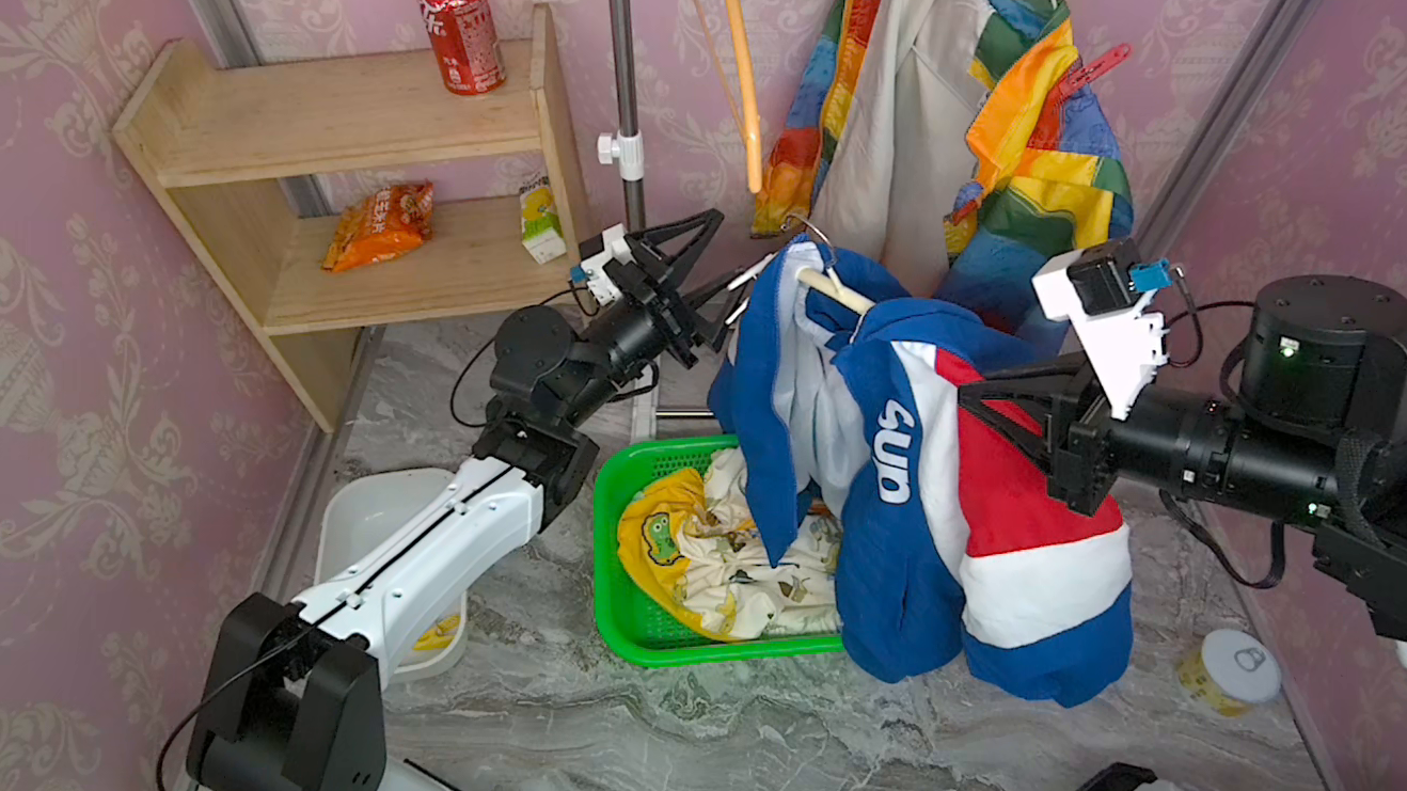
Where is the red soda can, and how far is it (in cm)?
(465, 40), 76.8 cm
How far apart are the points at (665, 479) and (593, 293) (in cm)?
33.6
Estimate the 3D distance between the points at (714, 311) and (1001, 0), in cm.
61.6
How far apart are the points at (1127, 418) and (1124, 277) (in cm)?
8.2
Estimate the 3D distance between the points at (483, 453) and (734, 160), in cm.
62.2
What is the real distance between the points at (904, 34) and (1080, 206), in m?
0.253
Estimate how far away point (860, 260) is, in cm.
66.4
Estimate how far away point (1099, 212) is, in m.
0.680
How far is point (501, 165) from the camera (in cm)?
108.3
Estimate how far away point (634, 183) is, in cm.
85.6
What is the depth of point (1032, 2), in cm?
69.4
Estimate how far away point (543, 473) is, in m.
0.590
